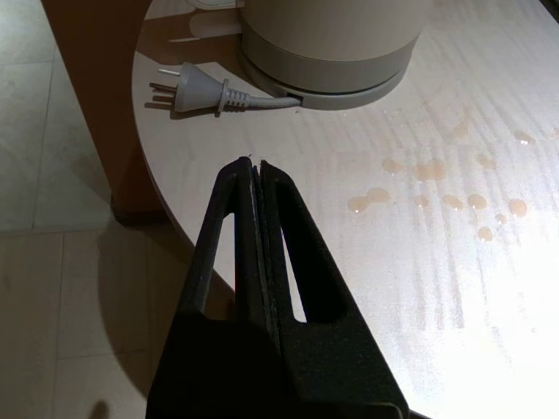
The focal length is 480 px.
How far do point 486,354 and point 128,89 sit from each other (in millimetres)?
694

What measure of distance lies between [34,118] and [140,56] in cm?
104.1

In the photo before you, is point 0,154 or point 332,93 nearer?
point 332,93

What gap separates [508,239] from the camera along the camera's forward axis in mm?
335

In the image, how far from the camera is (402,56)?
0.36 m

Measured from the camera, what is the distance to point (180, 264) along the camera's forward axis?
1.12 metres

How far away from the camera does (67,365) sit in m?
0.96

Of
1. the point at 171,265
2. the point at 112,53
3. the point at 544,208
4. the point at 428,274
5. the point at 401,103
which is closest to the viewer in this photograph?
the point at 428,274

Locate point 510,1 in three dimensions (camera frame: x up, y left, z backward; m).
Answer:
(0.193, -0.212, -0.472)

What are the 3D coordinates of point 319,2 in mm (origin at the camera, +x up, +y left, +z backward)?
(130, -24, -304)

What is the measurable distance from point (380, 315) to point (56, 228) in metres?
1.01

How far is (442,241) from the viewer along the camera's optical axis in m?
0.33

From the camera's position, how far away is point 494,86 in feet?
1.35

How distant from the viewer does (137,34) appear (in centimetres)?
70.4

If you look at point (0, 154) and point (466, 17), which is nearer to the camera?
point (466, 17)

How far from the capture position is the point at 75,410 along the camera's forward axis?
92.5 centimetres

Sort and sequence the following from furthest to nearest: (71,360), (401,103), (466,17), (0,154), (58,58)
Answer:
(58,58) > (0,154) > (71,360) > (466,17) > (401,103)

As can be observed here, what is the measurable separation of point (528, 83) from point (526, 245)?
154 mm

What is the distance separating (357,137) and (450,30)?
0.516ft

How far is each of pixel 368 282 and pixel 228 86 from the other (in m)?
0.19

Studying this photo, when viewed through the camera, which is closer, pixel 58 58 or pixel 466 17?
pixel 466 17

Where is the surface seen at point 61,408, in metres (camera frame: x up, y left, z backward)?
(-0.402, 0.438, -0.922)

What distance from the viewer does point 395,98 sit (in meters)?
0.40
